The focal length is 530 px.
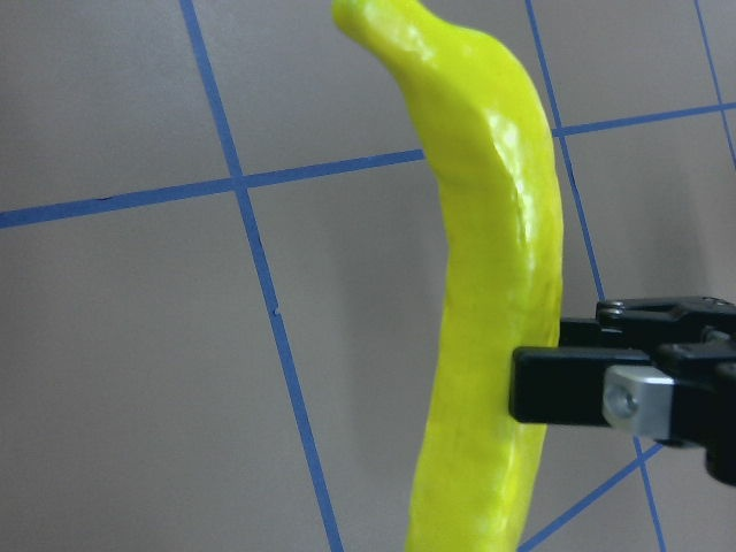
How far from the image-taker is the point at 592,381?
0.497 ft

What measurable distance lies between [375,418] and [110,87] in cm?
32.3

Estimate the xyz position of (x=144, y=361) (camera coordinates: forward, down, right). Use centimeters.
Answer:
(36.5, 5.7, -15.3)

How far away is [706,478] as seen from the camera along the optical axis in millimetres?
705

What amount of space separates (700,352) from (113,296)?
1.111 feet

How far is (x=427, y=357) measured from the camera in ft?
1.601

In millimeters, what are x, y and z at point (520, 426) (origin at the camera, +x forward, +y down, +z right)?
(165, 46, 47)

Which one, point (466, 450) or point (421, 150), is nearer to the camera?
point (466, 450)

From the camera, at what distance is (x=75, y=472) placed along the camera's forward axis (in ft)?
1.109

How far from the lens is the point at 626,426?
0.143 m

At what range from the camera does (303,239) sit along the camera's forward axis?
43.6 centimetres

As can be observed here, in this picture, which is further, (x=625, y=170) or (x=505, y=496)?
(x=625, y=170)

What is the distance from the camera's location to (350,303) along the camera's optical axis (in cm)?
45.2

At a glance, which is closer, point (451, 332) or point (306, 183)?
point (451, 332)

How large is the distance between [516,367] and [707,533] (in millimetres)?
738

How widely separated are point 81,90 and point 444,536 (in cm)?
35.9

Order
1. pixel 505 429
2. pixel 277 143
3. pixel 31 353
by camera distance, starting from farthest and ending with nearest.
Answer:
pixel 277 143 > pixel 31 353 > pixel 505 429

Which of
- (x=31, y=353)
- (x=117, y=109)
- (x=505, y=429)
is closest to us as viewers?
(x=505, y=429)

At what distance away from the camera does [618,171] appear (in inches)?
26.21

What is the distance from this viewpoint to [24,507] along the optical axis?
1.057 feet

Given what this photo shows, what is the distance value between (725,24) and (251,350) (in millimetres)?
935

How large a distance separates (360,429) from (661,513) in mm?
446

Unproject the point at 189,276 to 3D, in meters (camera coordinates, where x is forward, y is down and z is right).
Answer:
(0.386, -0.001, -0.129)
